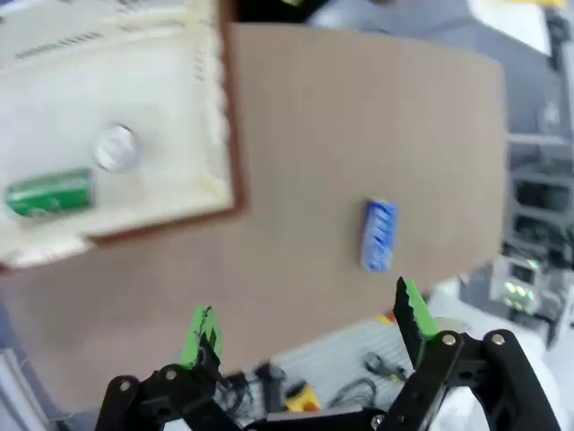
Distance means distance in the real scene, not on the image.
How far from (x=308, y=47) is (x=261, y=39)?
83 mm

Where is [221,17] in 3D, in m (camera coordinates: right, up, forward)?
(-0.059, 0.181, 0.248)

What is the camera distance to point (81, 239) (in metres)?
0.244

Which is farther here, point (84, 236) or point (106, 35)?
point (106, 35)

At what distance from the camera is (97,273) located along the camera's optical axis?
0.427m

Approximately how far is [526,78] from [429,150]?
291.6 centimetres

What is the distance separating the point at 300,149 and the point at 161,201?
0.234 meters

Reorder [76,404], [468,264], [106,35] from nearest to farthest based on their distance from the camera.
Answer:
[106,35]
[76,404]
[468,264]

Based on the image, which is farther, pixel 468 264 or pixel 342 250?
pixel 468 264

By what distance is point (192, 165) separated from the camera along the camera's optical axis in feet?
1.485

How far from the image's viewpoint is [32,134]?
0.346 metres

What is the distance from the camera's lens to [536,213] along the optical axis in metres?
2.023

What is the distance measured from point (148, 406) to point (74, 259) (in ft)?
1.383

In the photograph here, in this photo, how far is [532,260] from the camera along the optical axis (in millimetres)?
2233

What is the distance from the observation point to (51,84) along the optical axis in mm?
343

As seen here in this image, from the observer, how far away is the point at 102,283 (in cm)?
43.2

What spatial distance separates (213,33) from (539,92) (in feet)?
12.051

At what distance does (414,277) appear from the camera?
70.0 centimetres

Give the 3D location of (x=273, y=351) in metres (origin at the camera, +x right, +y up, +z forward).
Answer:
(-0.028, -0.248, 0.581)

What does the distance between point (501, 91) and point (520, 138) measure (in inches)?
74.37

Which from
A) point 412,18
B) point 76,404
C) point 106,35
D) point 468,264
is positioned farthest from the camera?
point 412,18

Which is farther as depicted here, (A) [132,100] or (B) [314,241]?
(B) [314,241]

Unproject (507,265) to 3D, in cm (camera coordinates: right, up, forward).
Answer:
(199.2, -40.7, 247.1)
